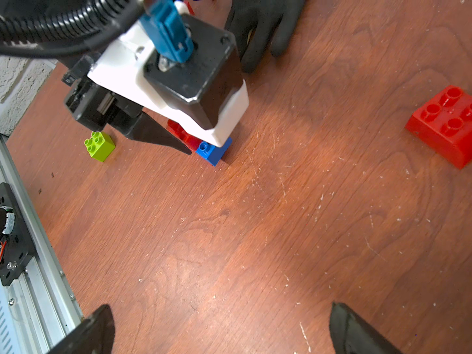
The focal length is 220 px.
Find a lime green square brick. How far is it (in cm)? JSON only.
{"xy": [101, 145], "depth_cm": 31.4}
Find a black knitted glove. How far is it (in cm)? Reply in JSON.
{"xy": [265, 15], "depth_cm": 24.7}
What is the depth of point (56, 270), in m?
0.313
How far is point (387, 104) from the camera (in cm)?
18.9
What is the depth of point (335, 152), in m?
0.197
